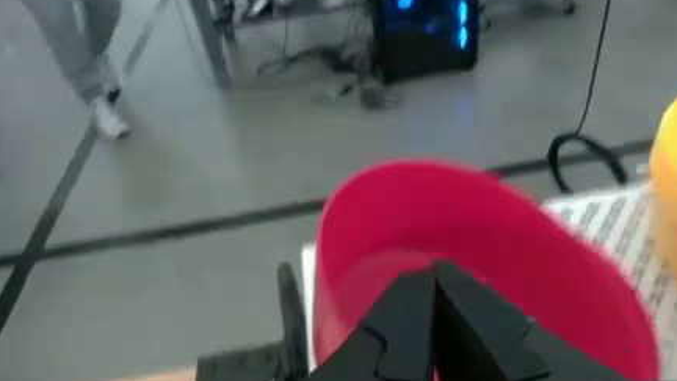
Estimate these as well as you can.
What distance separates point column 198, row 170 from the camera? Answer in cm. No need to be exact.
207 centimetres, roughly.
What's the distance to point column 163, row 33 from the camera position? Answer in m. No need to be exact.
I'd say 3.23 metres.
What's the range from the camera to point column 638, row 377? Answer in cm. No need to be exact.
I'd estimate 16 centimetres.
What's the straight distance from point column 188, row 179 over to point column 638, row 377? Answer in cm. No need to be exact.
roughly 200 centimetres
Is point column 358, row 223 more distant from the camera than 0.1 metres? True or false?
True.
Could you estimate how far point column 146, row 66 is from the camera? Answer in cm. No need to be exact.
That's 290 centimetres.
